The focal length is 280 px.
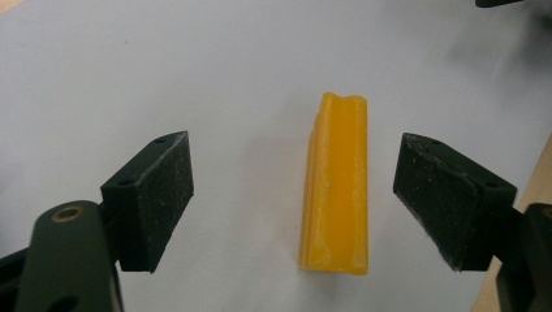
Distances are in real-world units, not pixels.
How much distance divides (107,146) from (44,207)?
0.211ft

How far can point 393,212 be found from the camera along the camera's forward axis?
220 millimetres

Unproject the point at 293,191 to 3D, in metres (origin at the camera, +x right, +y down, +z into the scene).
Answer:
(0.014, 0.028, 0.226)

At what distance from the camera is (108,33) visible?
285 millimetres

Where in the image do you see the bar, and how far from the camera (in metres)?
[336, 183], 0.163 metres

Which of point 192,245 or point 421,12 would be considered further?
point 421,12

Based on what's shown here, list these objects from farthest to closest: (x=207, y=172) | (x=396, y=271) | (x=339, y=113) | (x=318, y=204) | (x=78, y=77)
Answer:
1. (x=78, y=77)
2. (x=207, y=172)
3. (x=396, y=271)
4. (x=339, y=113)
5. (x=318, y=204)

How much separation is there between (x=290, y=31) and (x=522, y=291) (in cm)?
27.8

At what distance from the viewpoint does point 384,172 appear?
23.3 cm

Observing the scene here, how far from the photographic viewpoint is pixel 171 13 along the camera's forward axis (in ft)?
0.974

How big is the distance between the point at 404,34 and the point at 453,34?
0.175 ft

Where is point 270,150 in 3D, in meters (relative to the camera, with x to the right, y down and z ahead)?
(-0.005, -0.005, 0.239)

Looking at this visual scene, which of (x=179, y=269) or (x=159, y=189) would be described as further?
(x=179, y=269)

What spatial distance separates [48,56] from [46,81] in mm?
29

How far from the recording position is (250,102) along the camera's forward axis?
0.841 ft

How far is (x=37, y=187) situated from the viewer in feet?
0.738

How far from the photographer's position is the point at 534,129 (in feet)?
0.828

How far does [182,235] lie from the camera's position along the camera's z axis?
21.1 centimetres
